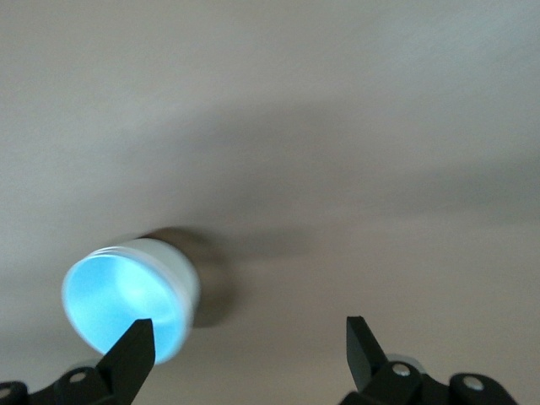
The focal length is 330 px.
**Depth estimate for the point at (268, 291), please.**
Approx. 33.7 cm

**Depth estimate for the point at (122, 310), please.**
Approx. 33.2 cm

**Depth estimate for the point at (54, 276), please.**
Approx. 39.0 cm

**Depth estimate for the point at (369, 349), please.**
Approx. 11.8 cm

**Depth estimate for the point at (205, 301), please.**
Approx. 36.0 cm

